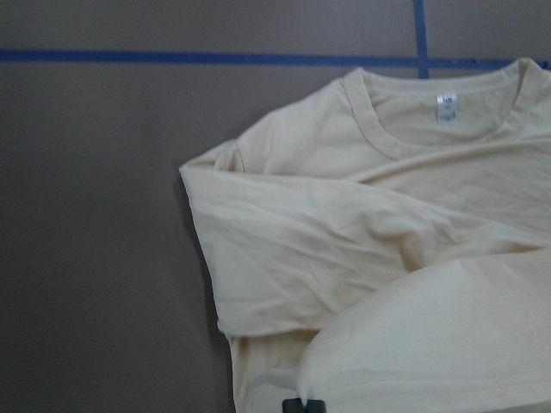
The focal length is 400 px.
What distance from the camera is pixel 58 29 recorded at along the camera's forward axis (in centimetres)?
34.2

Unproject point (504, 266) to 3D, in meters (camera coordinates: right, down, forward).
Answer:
(0.179, 0.045, 0.312)

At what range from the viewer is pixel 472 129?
1.227 feet

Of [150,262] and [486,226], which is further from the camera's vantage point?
[486,226]

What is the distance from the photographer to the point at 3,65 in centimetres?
33.6

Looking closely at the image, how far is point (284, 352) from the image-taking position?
1.124 ft

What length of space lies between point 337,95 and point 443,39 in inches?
4.95

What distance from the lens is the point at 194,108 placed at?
0.351 meters

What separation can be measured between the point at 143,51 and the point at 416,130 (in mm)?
253

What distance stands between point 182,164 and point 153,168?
25mm

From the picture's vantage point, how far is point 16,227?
0.329 m

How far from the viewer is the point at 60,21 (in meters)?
0.343

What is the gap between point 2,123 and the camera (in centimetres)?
33.2

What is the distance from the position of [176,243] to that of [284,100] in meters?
0.158

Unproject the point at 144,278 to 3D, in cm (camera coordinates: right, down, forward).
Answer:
(-11.0, 5.8, 33.6)

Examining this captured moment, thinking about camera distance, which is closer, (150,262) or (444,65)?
(150,262)

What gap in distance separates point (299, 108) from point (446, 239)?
177 mm

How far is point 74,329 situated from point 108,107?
0.187 meters

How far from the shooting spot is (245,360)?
0.339 m

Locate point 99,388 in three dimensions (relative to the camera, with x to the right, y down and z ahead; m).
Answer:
(-0.144, 0.147, 0.326)

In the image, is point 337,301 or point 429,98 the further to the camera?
point 429,98
